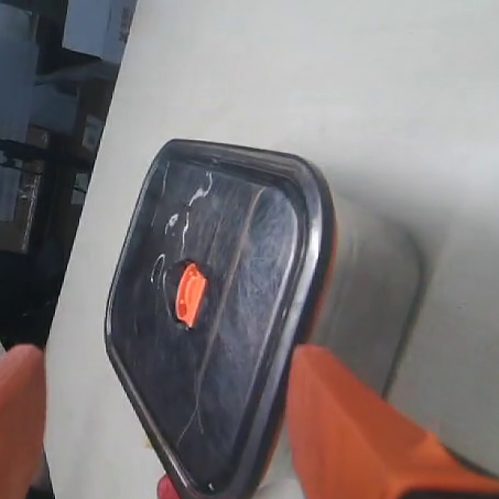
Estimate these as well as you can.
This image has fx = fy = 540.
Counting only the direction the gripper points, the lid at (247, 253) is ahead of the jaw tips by 4.3 inches.
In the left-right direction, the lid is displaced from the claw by 1.3 inches right.
